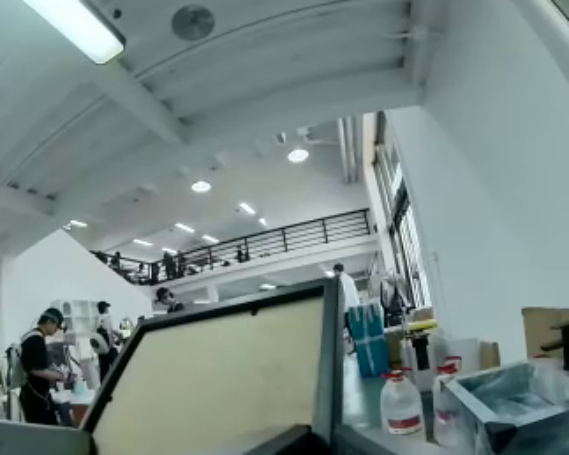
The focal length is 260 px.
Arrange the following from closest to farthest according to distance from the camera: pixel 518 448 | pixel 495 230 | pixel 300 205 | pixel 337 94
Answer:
pixel 518 448 < pixel 495 230 < pixel 337 94 < pixel 300 205

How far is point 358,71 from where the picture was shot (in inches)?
80.25

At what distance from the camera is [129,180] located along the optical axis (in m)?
2.456

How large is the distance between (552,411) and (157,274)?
8378 mm

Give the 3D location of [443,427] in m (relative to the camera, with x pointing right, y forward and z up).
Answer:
(0.913, 1.084, -1.132)

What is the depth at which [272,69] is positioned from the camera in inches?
77.19

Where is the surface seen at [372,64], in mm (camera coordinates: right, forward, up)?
(633, 1979, 1310)

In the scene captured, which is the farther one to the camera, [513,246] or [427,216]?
[427,216]

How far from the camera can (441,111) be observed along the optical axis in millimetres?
1697

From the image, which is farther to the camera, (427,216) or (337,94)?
(427,216)

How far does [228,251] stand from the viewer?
24.416 feet

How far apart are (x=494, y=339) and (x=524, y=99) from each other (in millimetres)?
1348

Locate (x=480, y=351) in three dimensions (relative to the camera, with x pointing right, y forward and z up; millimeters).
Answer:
(1283, 1326, -761)

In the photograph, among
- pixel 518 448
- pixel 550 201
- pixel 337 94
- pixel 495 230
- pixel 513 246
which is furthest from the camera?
pixel 337 94

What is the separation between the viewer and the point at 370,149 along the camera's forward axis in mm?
6245

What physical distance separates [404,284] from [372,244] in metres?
2.055

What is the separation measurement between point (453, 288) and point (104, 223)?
901.9 cm

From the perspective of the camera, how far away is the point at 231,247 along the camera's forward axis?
7425mm

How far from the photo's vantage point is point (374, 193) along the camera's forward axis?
21.525ft

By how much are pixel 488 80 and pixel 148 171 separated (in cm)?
255.1

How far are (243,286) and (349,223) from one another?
137.65 inches

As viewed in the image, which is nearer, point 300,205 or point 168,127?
point 168,127

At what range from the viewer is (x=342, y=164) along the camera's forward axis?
7235mm
